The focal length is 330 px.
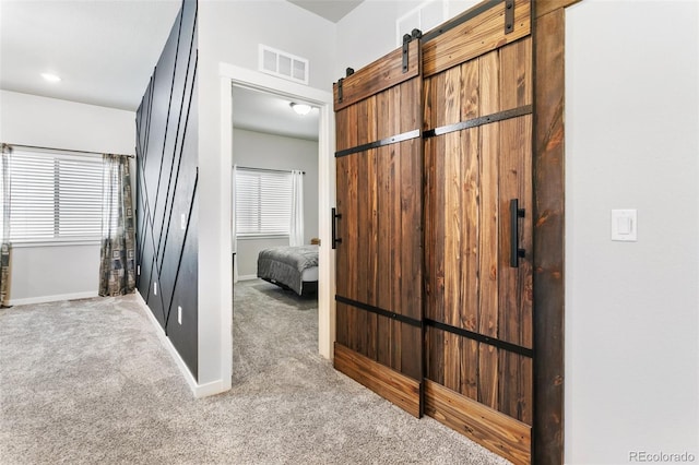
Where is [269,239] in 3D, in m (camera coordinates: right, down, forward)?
(-1.63, 0.14, 6.68)

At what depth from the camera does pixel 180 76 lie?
259cm

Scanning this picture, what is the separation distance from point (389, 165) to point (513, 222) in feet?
2.82

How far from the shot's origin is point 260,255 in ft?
18.3

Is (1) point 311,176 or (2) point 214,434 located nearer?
(2) point 214,434

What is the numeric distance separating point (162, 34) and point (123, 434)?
3.23 metres

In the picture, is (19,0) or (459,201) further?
(19,0)

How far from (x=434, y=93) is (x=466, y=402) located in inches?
67.3

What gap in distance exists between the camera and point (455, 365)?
1.81 m

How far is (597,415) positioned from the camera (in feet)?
4.45

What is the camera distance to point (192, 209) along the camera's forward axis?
2262mm

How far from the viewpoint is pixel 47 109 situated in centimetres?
456

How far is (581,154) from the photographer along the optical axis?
54.2 inches

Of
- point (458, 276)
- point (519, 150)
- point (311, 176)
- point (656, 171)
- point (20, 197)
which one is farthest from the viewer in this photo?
point (311, 176)

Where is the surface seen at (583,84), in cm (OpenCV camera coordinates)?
(97, -61, 136)

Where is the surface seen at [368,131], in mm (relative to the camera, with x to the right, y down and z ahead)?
(131, -692, 2256)

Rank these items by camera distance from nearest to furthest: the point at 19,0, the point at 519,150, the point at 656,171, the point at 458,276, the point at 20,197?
the point at 656,171 → the point at 519,150 → the point at 458,276 → the point at 19,0 → the point at 20,197

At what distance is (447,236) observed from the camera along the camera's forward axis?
6.06ft

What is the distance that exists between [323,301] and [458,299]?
4.23 feet

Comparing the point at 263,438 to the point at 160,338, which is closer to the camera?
the point at 263,438

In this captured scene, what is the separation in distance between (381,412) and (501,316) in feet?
3.09

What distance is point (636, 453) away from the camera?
4.15 ft

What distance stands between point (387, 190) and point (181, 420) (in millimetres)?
1826
